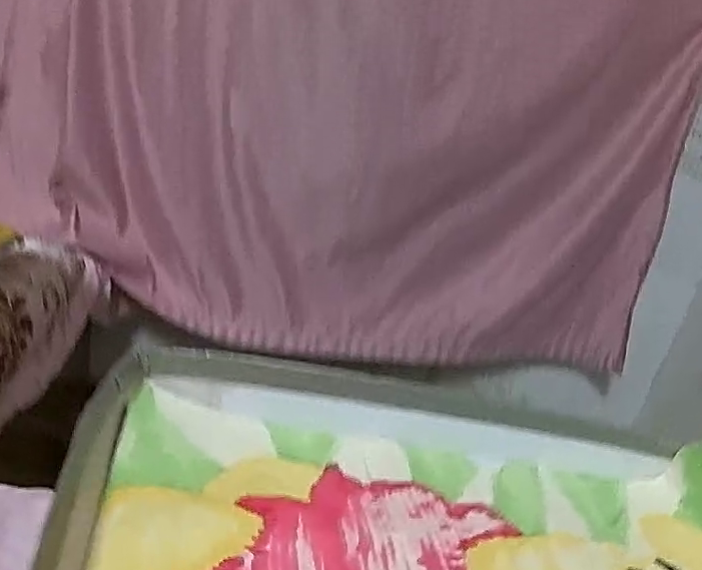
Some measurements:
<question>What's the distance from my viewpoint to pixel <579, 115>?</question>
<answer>119.5 cm</answer>
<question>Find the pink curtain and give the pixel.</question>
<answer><264, 76></answer>
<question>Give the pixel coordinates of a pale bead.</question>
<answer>The camera can't see the pale bead from here.</answer>
